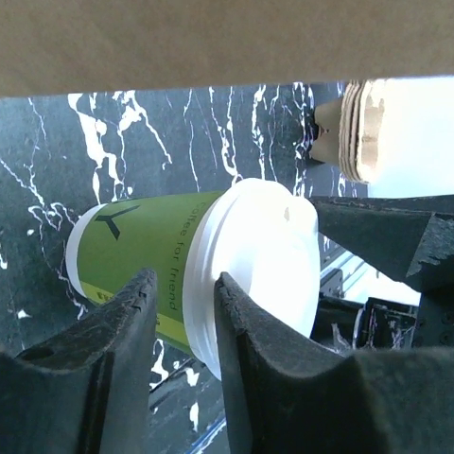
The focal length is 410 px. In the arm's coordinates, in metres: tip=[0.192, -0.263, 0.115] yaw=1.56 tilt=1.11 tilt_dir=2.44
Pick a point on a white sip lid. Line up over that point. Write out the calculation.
White sip lid: pixel (254, 243)
Going straight down, the gripper lands at: (183, 279)
Gap right in the image ≈ 0.025 m
Gap up in the image ≈ 0.012 m
Image right, in the arm's axes = (cos(yaw), sin(yaw)) = (cos(1.56), sin(1.56)) = (0.011, 1.000)
Image up, in the arm's axes = (-sin(yaw), cos(yaw)) = (-1.000, 0.011)
Move = gap right × image right + gap up × image up = 0.025 × (0.011, 1.000) + 0.012 × (-1.000, 0.011) = (-0.012, 0.025) m
New position = tip + move = (0.192, -0.263) + (-0.012, 0.025) = (0.180, -0.238) m
Length of the move = √((-0.012)² + 0.025²) = 0.028 m
Already lined up (within 0.02 m)? 0.028 ≥ 0.02, so no
